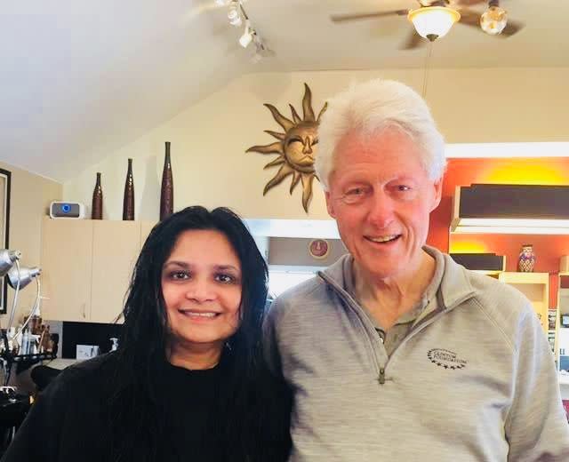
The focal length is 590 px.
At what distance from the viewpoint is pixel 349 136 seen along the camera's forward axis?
132cm

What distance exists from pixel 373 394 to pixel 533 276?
367cm

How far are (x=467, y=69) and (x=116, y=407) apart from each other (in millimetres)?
3843

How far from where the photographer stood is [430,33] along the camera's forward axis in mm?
3088

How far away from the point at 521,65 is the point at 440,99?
0.61 metres

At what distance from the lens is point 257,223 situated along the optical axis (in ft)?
15.7

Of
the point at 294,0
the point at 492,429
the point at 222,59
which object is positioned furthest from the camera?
the point at 222,59

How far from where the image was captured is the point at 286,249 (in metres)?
7.50

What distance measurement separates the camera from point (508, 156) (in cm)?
468

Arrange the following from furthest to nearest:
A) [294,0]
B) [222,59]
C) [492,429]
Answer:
[222,59]
[294,0]
[492,429]

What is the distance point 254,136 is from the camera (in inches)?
183

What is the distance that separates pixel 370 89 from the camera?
1.33 m

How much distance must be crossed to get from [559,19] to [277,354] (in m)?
2.99

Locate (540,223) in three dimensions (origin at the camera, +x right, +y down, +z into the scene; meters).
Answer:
(1.84, -0.05, 4.23)

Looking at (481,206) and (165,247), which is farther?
(481,206)

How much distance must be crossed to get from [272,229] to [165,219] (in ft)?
12.2

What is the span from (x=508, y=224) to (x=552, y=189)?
15.2 inches

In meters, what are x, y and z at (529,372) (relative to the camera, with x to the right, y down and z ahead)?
(0.52, 0.30, 1.25)

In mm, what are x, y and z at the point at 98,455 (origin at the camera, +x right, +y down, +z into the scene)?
(-405, 488, 1283)

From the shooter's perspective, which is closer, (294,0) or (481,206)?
(294,0)

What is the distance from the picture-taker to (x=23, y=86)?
311cm

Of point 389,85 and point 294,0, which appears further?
point 294,0

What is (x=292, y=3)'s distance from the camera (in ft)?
11.2
